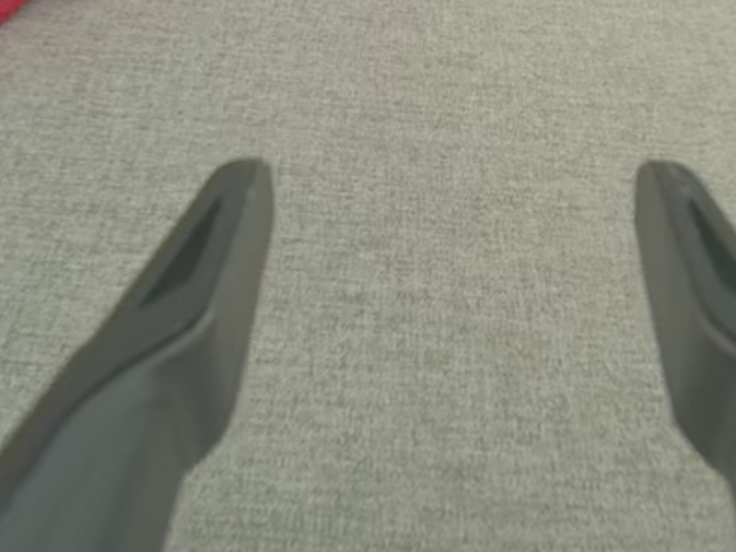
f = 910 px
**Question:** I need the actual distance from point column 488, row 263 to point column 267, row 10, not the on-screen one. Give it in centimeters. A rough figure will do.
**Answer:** About 11 cm.

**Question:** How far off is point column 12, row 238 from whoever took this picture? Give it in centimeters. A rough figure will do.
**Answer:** About 19 cm.

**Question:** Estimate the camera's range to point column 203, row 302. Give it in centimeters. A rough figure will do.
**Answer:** About 9 cm.

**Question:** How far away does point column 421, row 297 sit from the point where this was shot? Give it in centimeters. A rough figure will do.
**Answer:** About 19 cm.

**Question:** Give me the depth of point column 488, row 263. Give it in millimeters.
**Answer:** About 199 mm.

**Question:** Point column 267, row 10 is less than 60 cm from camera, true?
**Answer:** Yes.

